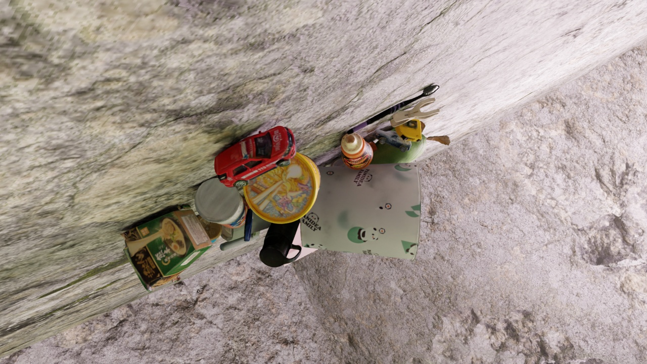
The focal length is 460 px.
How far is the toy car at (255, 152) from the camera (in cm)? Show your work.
Opposite edges: (215, 173), (294, 138)
True span ≈ 11.3 cm
Span in the image = √((294 − 215)² + (173 − 138)²) = 86 px
Depth = focal length × true span ÷ span in the image = 460 × 11.3 ÷ 86 = 60.4 cm
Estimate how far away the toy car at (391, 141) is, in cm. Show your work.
Opposite edges: (374, 132), (411, 146)
True span ≈ 8.5 cm
Span in the image = √((411 − 374)² + (146 − 132)²) = 40 px
Depth = focal length × true span ÷ span in the image = 460 × 8.5 ÷ 40 = 97.8 cm
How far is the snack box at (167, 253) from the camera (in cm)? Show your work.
Opposite edges: (131, 265), (203, 227)
True span ≈ 14.3 cm
Span in the image = √((203 − 131)² + (265 − 227)²) = 81 px
Depth = focal length × true span ÷ span in the image = 460 × 14.3 ÷ 81 = 81.2 cm
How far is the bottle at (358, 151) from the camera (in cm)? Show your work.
Opposite edges: (356, 133), (356, 169)
True span ≈ 7.4 cm
Span in the image = 169 − 133 = 36 px
Depth = focal length × true span ÷ span in the image = 460 × 7.4 ÷ 36 = 94.6 cm
